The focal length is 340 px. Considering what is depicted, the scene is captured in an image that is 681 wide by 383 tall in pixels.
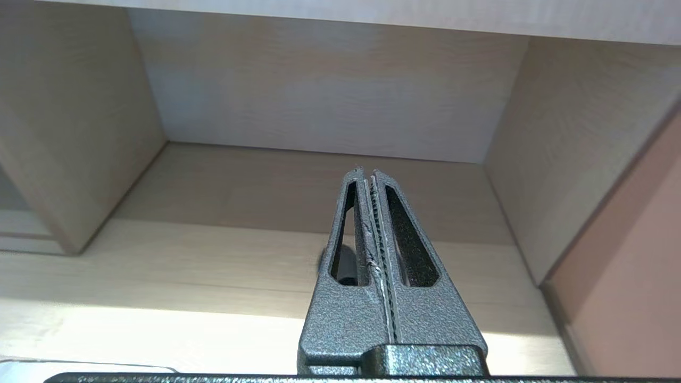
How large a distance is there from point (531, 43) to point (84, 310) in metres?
1.311

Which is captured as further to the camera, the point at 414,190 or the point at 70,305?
the point at 414,190

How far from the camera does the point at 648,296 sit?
572mm

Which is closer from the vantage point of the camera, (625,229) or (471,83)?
(625,229)

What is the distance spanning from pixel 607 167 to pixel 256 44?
0.933 metres

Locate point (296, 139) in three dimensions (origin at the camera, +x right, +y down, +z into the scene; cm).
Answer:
(-16.6, -18.5, 121.0)

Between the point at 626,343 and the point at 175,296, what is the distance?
3.026ft

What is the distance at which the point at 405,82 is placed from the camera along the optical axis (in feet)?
3.501

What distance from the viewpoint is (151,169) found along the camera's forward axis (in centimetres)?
112.7

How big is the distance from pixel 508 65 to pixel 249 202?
876 mm

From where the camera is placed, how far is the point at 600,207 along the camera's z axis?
0.673 metres

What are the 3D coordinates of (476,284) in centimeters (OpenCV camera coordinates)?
(33.4, 23.4, 86.2)

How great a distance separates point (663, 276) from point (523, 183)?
0.435 meters

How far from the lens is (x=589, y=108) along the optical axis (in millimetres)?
711

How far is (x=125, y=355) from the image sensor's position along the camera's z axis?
0.697m

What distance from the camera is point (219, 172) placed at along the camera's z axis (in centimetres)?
113.3

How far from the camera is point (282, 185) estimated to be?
1098mm

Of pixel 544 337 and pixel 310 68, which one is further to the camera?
pixel 310 68

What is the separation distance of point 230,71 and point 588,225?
1036 millimetres

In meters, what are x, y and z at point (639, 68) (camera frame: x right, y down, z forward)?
(0.515, -0.215, 0.595)

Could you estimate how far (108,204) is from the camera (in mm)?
958
